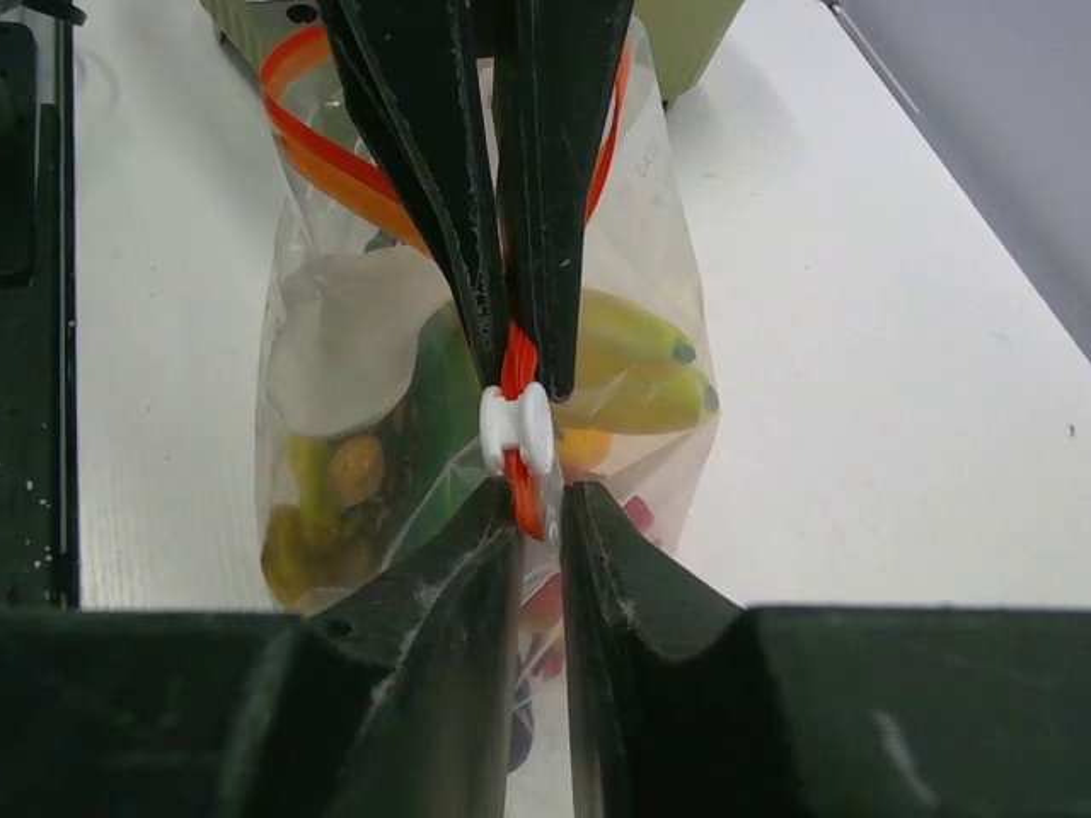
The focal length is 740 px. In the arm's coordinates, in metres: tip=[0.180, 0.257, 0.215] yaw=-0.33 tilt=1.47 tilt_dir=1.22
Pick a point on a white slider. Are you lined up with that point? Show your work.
White slider: pixel (519, 426)
Where the gripper would land if lowered straight down: (417, 708)
Offset right in the picture ≈ -0.010 m (measured in the arm's xy plane; from this camera angle, the point appears right of the landing spot)
Offset up in the picture ≈ -0.001 m
Picture right, in the arm's axes = (cos(yaw), sin(yaw)) = (cos(-0.33), sin(-0.33)) = (0.946, -0.324)
Picture up, in the arm's axes = (-sin(yaw), cos(yaw)) = (0.324, 0.946)
Move = offset right × picture right + offset up × picture up = -0.010 × (0.946, -0.324) + (-0.001) × (0.324, 0.946) = (-0.010, 0.002) m
Target = tip + move = (0.180, 0.257) + (-0.010, 0.002) = (0.170, 0.259) m
Length of the move = √((-0.010)² + 0.002²) = 0.010 m
Lined up (within 0.02 m)? 0.010 < 0.02, so yes
